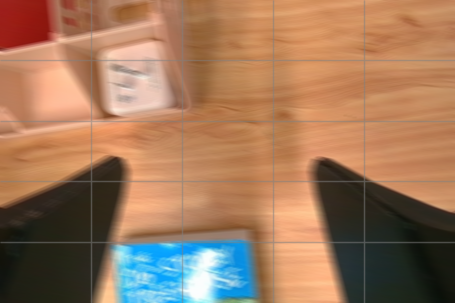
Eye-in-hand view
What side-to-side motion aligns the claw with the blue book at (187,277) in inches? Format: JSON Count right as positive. {"right_in": -1.1}
